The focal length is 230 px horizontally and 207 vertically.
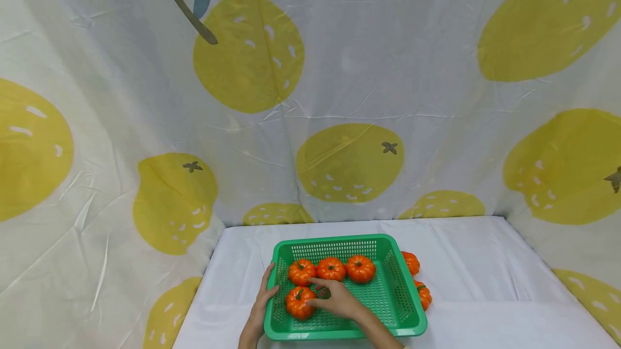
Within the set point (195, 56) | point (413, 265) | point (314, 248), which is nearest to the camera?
point (195, 56)

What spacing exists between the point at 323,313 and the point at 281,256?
0.618 ft

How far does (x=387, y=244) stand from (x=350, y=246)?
0.148m

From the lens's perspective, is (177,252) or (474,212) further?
(474,212)

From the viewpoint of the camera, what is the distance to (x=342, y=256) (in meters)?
0.688

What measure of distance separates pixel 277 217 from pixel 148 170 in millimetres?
440

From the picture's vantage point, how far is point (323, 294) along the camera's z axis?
59.6 cm

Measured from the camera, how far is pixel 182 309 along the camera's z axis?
0.624 meters

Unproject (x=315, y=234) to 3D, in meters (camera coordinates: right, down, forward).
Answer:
(0.036, 0.233, 0.794)

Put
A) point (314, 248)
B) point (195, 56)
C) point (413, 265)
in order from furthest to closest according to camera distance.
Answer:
1. point (314, 248)
2. point (413, 265)
3. point (195, 56)

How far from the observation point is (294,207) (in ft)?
2.647

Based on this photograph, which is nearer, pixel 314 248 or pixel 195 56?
pixel 195 56

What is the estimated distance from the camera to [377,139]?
2.031ft

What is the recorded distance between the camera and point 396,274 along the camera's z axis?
583 mm

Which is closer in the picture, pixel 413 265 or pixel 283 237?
pixel 413 265

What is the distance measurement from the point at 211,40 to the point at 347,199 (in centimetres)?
60.1

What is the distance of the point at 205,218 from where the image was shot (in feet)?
2.513

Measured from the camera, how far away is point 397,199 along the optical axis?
75.4 cm

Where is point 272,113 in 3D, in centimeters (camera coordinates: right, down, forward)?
(-8.4, -17.2, 58.4)

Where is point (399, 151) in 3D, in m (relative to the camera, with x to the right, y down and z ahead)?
(0.268, -0.071, 0.644)

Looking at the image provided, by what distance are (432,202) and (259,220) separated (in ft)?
2.002

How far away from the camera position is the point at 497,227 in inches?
28.52

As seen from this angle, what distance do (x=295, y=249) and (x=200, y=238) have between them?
313 mm
